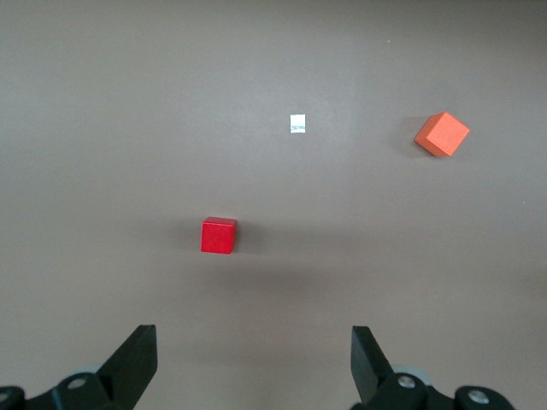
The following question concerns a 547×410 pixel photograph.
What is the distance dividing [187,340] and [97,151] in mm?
367

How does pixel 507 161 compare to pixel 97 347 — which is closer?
pixel 507 161

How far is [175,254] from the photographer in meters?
0.579

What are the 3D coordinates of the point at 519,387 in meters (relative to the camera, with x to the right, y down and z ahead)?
(0.452, 0.332, 0.612)

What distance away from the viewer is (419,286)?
0.586 metres

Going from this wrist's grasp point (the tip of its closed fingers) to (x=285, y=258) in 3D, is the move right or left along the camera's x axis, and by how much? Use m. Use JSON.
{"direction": "right", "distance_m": 0.027}

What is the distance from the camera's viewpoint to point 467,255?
578mm

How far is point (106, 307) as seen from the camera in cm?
59.2

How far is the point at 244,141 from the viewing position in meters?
0.552

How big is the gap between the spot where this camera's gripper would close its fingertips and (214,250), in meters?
0.377

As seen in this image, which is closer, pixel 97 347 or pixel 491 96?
pixel 491 96

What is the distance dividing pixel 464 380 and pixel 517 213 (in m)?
0.321

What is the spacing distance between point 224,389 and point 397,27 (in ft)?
2.293

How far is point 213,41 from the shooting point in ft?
1.738

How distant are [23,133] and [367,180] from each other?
584 millimetres

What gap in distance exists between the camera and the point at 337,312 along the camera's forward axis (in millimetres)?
593

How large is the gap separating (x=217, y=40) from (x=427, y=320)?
0.603m

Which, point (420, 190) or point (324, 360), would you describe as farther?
point (324, 360)

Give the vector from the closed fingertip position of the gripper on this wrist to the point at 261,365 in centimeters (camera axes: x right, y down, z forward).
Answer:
(-1.7, 22.6, 44.3)

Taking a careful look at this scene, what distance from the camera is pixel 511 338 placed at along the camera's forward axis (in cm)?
59.9

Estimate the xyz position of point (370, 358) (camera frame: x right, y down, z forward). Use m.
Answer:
(0.035, 0.055, 0.121)

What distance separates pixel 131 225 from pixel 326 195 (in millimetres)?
340

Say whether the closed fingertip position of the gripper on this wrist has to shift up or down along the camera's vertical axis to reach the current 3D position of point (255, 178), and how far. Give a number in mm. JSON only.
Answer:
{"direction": "up", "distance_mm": 114}

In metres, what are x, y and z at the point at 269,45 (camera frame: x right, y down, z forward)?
(-0.010, -0.263, 0.531)

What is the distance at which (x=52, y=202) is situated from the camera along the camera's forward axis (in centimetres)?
56.6
